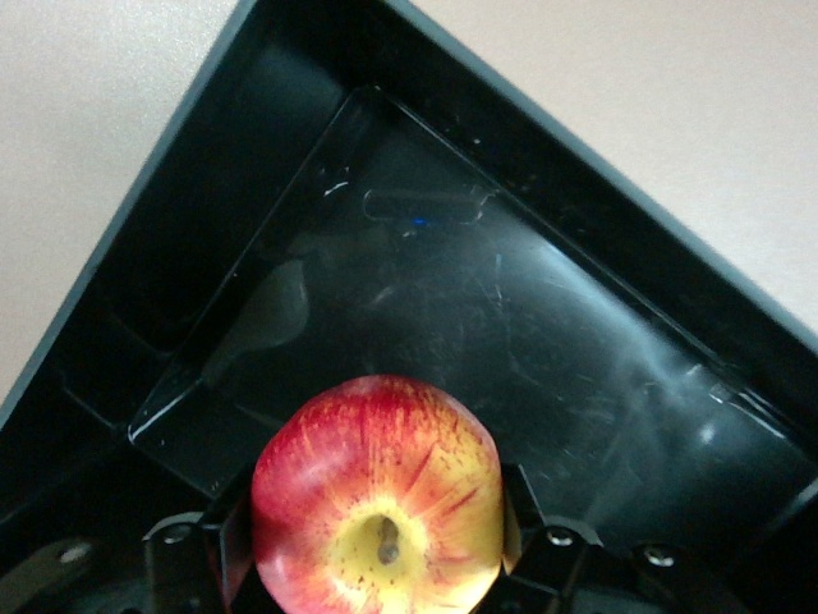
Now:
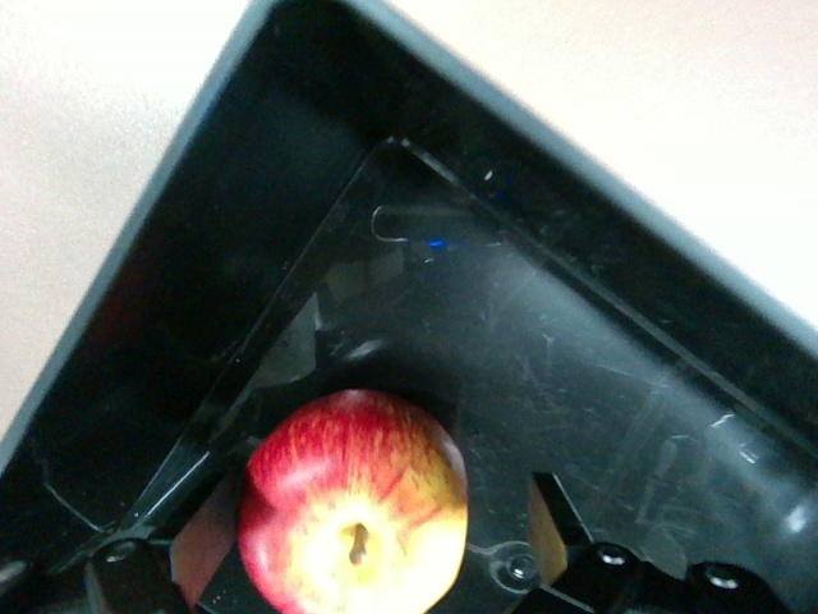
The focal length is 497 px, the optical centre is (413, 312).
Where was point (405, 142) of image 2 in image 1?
[379, 88]
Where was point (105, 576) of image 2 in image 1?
on the gripper
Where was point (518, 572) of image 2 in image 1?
hidden
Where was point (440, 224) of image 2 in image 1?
[407, 162]
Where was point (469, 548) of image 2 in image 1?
hidden
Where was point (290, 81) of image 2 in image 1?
[287, 30]
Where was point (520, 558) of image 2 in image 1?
hidden
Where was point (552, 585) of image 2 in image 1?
on the gripper
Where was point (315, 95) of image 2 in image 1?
[305, 43]
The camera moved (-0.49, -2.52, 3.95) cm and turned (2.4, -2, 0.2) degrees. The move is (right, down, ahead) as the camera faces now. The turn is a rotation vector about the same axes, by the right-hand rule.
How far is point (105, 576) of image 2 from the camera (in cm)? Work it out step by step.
Match in image 1: it moves with the camera, so can't triangulate
Depth by eye ≈ 9.7 cm
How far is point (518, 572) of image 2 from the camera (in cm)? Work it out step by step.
Match in image 1: hidden, so can't triangulate
Depth by eye ≈ 20.9 cm
